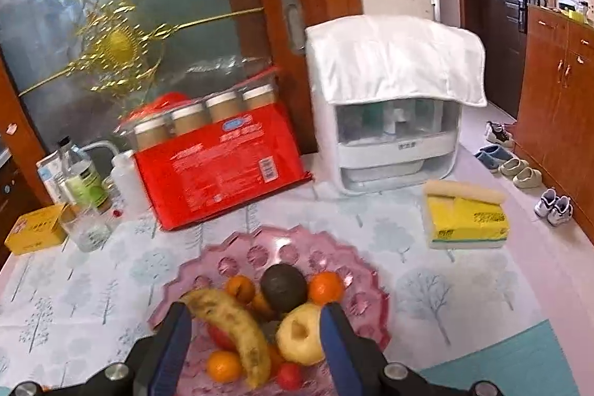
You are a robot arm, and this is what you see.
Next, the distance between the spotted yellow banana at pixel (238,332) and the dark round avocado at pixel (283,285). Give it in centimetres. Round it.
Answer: approx 8 cm
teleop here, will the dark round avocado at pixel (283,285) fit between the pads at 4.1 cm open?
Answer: No.
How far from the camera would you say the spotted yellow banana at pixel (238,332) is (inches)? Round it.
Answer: Somewhere near 12 in.
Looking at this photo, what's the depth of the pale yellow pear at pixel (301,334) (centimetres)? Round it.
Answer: Approximately 33 cm.
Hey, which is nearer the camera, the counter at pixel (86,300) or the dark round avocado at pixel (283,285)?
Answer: the dark round avocado
